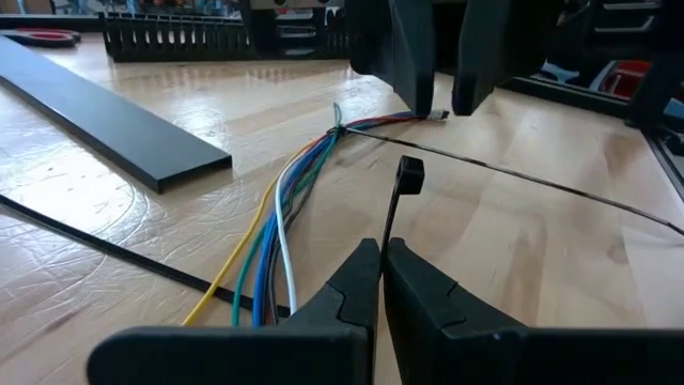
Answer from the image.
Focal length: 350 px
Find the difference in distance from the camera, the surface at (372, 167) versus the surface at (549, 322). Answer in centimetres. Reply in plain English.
10.5 centimeters farther.

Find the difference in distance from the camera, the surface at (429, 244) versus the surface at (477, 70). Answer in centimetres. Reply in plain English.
10.6 centimeters farther.

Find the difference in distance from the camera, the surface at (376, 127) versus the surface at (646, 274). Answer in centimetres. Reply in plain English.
13.9 centimeters farther.

